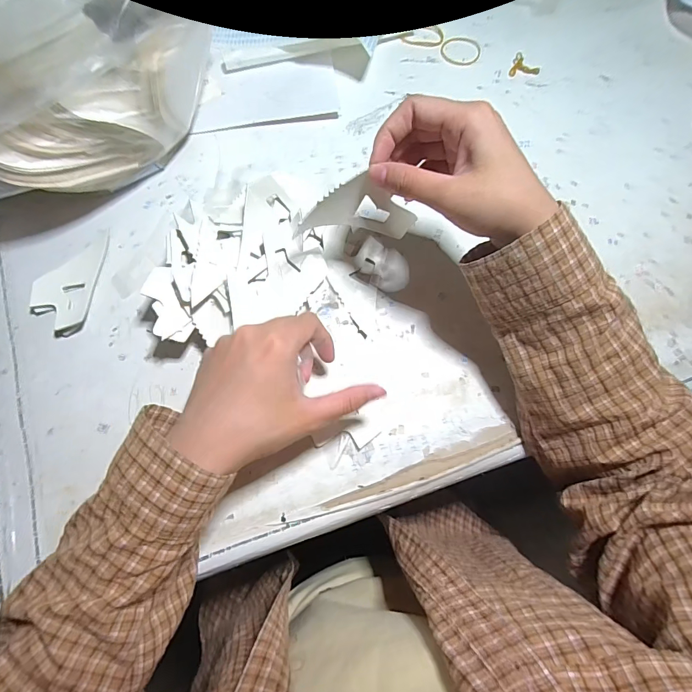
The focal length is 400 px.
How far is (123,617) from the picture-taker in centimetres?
22.3

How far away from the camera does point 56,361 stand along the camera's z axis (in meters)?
0.325

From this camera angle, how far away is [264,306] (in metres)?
0.322

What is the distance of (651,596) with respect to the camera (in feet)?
0.737

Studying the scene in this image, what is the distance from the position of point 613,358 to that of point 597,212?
0.656ft

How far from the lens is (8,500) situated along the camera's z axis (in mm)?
294

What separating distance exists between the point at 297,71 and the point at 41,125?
0.244m

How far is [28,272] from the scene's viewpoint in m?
0.341

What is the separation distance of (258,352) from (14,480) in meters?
0.229

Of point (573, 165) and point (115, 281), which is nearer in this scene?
point (115, 281)

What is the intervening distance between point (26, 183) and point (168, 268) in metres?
0.116

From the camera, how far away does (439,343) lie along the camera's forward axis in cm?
33.6

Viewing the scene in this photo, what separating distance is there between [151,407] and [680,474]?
347mm

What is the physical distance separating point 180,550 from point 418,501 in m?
0.284

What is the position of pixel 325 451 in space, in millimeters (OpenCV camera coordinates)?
(-15, 81, 305)

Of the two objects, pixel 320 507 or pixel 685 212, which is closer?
pixel 320 507

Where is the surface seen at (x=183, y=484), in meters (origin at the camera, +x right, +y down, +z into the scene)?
(-0.090, 0.076, 0.218)

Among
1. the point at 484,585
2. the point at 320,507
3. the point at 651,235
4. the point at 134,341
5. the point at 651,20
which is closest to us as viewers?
the point at 484,585

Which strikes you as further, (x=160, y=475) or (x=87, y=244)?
(x=87, y=244)

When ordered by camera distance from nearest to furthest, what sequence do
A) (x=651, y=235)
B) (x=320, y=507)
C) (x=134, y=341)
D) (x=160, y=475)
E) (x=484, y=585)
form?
1. (x=160, y=475)
2. (x=484, y=585)
3. (x=320, y=507)
4. (x=134, y=341)
5. (x=651, y=235)

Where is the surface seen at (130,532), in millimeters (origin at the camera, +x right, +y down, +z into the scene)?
(-119, 103, 219)

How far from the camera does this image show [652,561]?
9.49 inches

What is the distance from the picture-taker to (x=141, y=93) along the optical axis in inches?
11.56
